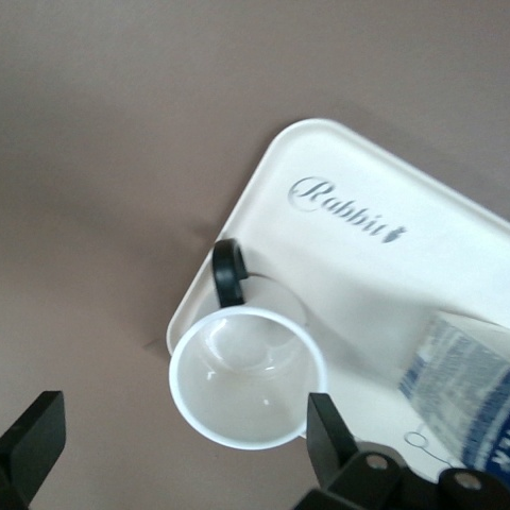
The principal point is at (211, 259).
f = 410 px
Q: Determine the vector, in millimeters, from the camera's origin to the cup, with components along x right, y down, z forward.
A: (29, 88, 340)
